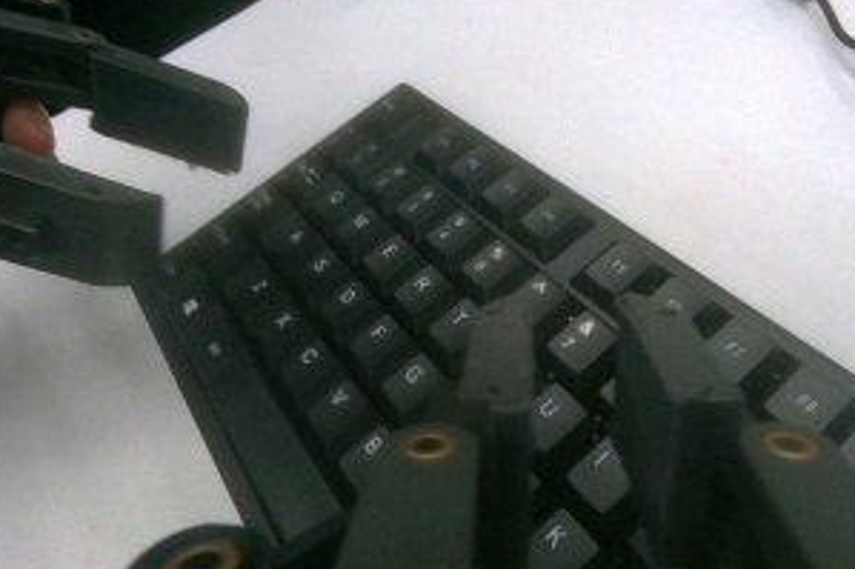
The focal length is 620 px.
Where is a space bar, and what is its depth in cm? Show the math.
Pixel: (290, 487)
Edge pixels: (244, 467), (295, 436)
Apparent span = sqrt((295 - 244)^2 + (467 - 436)^2) = 60 px
Real span: about 1.5 cm
Depth = focal length * real span / apparent span = 620 * 1.5 / 60 = 15.5 cm
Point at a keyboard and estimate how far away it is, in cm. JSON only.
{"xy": [315, 298], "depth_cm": 18.8}
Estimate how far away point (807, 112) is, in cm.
21.5
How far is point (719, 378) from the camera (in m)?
0.078
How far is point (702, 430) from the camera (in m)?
0.074
